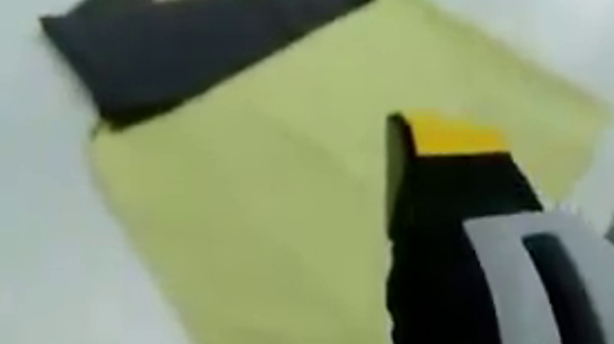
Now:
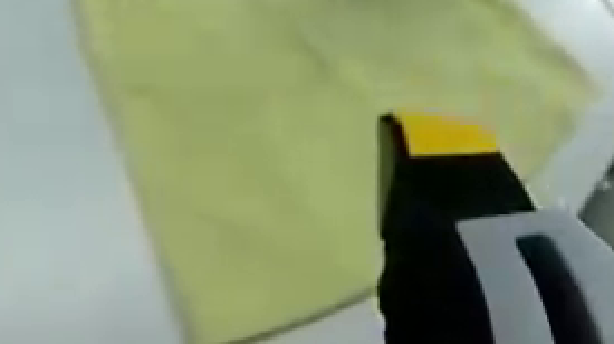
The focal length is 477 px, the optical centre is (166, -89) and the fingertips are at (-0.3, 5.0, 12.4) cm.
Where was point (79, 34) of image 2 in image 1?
[102, 190]
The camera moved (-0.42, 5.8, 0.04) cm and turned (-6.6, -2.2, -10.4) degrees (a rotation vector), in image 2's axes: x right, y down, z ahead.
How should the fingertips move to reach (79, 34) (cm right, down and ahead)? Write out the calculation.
Match in image 1: (102, 190)
Lens distortion: too large to triangulate
Depth by eye ≈ 28.4 cm
Right of the camera ≈ -5.4 cm
Down from the camera ≈ 7.6 cm
From the fingertips = (right, down, depth) - fingertips = (-5.4, 7.6, 28.4) - (-0.3, 5.0, 12.4) = (-5.1, 2.6, 16.0) cm
Between the fingers? no
